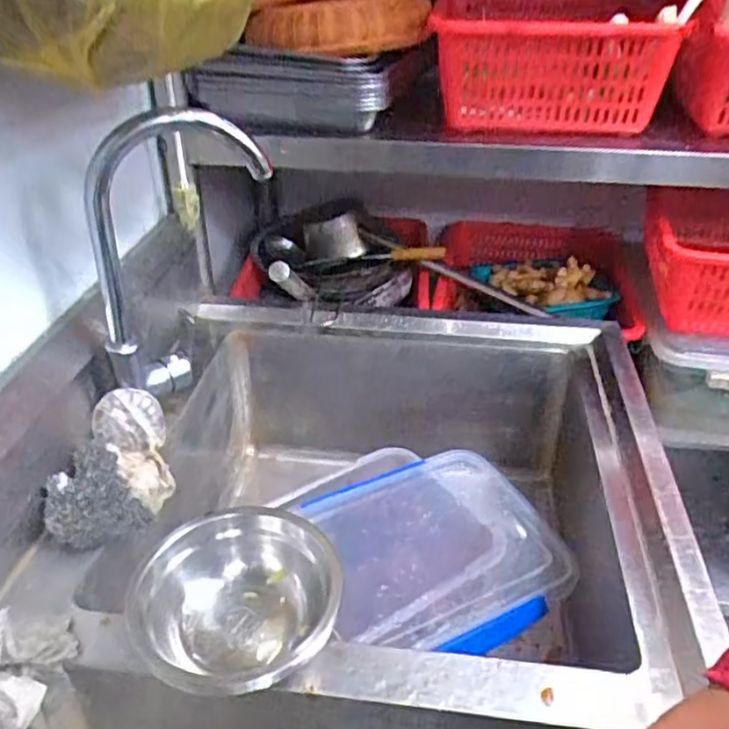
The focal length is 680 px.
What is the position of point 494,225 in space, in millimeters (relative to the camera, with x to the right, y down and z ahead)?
(290, -309, 1504)

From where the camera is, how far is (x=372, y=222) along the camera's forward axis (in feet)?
4.894

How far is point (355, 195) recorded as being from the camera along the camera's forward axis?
140.1 centimetres

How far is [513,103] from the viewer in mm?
979

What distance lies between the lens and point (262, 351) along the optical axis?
1065 millimetres

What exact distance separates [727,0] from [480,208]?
23.34 inches

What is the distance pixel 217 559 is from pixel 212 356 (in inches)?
20.15

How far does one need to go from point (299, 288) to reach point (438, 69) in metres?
0.402

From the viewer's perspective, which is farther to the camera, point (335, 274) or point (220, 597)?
point (335, 274)

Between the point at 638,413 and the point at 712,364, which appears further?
the point at 712,364

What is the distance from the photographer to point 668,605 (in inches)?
24.43

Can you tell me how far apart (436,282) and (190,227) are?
0.427 meters

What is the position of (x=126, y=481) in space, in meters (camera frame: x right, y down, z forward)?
(-0.259, 0.128, 0.737)

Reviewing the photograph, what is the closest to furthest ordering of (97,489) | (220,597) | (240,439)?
(220,597) < (97,489) < (240,439)

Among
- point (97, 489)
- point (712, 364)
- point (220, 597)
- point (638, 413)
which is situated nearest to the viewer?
point (220, 597)

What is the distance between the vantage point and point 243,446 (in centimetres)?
117.4

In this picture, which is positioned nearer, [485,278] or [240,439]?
[240,439]

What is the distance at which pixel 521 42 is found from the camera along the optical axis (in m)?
0.869

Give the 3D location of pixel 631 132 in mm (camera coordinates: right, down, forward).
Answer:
(381, -332, 967)

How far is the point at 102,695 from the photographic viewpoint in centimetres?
60.8

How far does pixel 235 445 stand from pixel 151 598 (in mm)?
624

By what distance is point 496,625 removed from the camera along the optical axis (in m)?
0.765

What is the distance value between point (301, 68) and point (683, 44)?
533 mm
